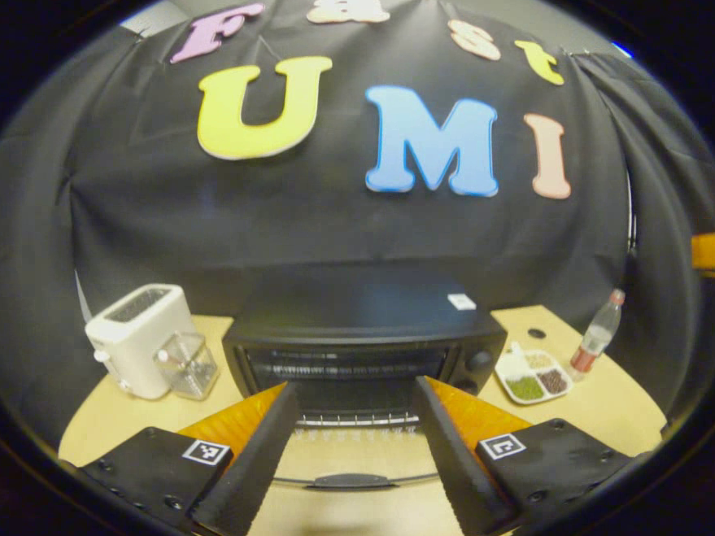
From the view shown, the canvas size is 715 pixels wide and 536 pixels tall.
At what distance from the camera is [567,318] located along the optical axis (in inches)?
27.17

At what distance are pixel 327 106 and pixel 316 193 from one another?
0.24 metres

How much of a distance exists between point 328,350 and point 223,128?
58.9 cm

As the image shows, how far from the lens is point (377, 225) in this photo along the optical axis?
0.58 metres

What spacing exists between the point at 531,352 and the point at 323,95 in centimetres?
79.7

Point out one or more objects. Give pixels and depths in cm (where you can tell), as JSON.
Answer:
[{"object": "clear holder", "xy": [185, 367]}, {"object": "white toaster", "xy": [140, 337], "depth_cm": 30.5}, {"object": "door handle", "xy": [352, 481]}, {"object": "black electric oven", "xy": [359, 329], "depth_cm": 28.5}, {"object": "plastic bottle", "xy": [595, 334]}]

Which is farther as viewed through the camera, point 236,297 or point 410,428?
point 236,297

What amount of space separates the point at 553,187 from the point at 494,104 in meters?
0.32

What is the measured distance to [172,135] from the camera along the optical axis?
1.475 ft

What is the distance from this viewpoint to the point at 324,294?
0.39 metres

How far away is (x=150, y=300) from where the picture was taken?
1.312 feet

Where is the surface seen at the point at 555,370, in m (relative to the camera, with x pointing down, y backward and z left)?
(0.234, -0.373, -0.403)

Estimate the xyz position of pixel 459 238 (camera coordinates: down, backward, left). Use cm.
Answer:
(-8.2, -60.5, -25.2)

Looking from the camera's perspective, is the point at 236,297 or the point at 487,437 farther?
the point at 236,297

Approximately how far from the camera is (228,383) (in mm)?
405

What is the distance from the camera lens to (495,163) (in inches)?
21.61

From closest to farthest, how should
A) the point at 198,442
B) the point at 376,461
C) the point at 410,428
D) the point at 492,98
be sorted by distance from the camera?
1. the point at 198,442
2. the point at 376,461
3. the point at 410,428
4. the point at 492,98

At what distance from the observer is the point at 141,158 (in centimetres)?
44.9
